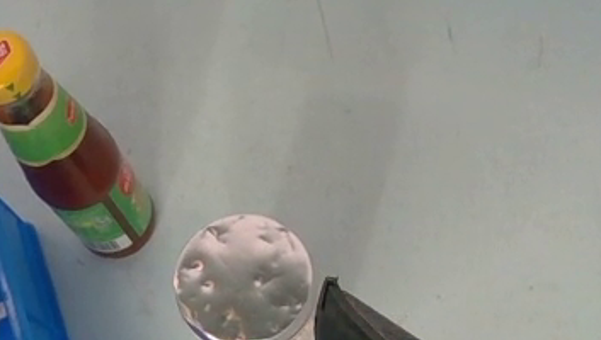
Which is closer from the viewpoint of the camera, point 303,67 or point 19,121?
point 19,121

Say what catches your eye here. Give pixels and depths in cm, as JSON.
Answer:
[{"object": "silver cap", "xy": [246, 284], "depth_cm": 29.3}]

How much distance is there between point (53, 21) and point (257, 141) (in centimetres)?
20.0

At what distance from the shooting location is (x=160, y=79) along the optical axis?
52.3cm

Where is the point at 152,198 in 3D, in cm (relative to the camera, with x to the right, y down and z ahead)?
(-9.9, 1.9, 48.1)

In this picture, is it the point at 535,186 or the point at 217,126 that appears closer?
the point at 535,186

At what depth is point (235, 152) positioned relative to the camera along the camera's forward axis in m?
0.49

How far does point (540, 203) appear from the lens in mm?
461

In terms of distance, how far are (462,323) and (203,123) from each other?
0.687ft

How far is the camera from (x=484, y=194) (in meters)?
0.47

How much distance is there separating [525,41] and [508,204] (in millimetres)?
116

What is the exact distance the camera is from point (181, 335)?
43.7 centimetres

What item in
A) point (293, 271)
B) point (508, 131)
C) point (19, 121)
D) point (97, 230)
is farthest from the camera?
point (508, 131)

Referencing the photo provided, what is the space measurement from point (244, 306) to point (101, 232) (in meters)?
0.16

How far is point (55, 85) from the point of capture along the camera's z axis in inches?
13.21

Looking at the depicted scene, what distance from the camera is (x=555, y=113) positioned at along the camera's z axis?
0.48 m

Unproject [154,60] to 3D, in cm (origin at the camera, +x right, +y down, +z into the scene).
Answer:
(-10.7, -8.0, 53.1)

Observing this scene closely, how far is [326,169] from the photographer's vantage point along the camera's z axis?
0.48 m
